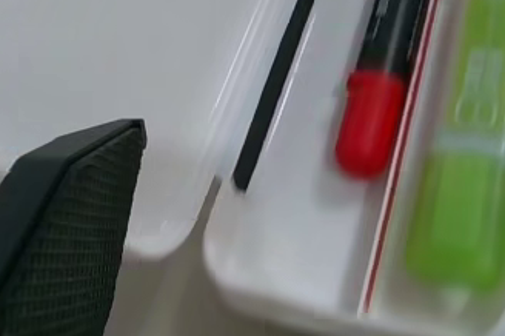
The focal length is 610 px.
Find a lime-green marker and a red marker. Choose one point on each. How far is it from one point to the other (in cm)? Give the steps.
Lime-green marker: pixel (470, 198), depth ≈ 17.0 cm
Red marker: pixel (381, 77), depth ≈ 20.0 cm
Gap in the image plane ≈ 4.1 cm
Depth gap = 20.0 − 17.0 = 3.0 cm
Straight-line distance = √(gap in the image plane² + depth gap²) = √(4.1² + 3.0²) = 5.1 cm
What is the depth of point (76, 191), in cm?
7.4
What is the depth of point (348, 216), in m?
0.183
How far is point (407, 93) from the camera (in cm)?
20.1
